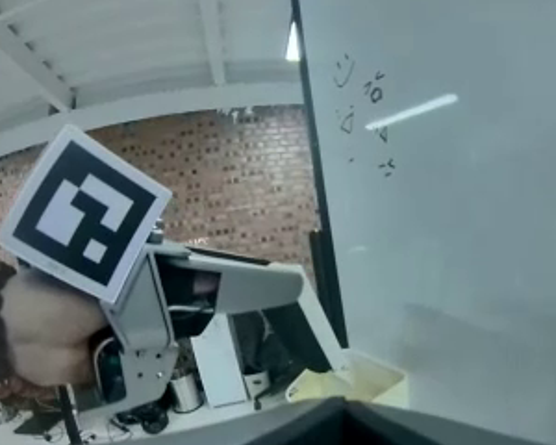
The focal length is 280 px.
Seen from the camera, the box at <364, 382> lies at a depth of 0.27 m.
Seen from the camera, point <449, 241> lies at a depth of 0.19 m.
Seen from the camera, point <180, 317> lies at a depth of 0.18 m.
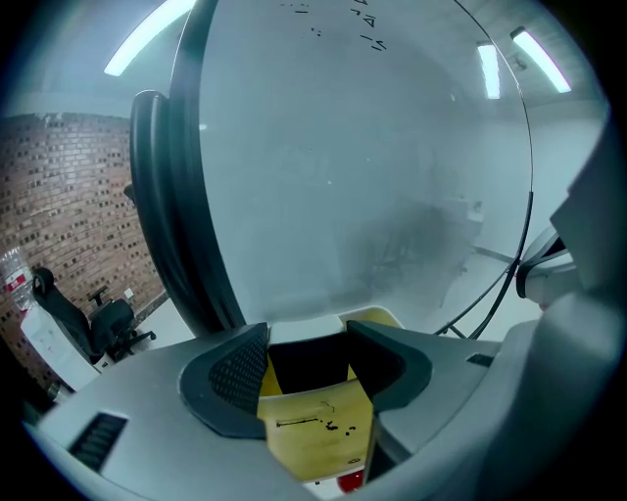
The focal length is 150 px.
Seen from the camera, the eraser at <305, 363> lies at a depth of 0.08 m.
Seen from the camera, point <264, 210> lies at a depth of 0.08 m.
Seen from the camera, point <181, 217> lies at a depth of 0.07 m.
